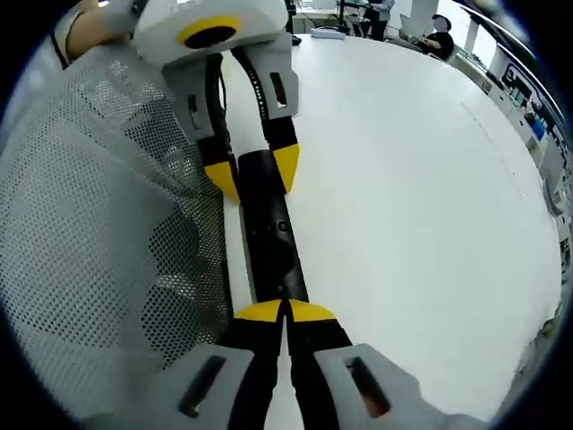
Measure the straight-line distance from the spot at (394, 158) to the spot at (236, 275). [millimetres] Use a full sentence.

The actual distance between the spot at (394, 158) and the spot at (236, 275) is close to 207 mm.

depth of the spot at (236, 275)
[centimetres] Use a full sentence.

The distance between the lens and the spot at (236, 275) is 14.8 cm.

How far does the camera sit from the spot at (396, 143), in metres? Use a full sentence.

The spot at (396, 143) has a depth from the camera of 0.195 m.

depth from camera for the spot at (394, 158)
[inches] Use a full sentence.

The distance from the camera to the spot at (394, 158) is 7.3 in.

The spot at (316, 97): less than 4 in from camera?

no

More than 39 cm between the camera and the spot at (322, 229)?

no

